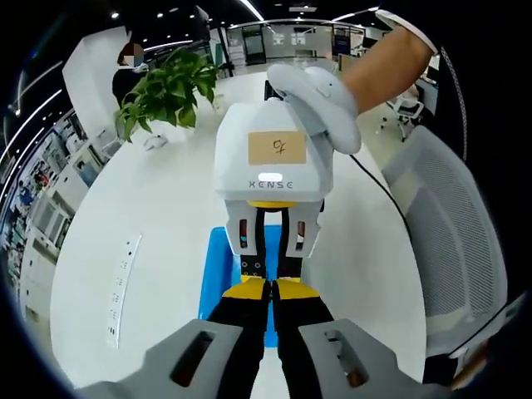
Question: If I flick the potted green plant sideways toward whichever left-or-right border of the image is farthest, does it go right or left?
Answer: right

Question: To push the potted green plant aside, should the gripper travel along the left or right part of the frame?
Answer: left

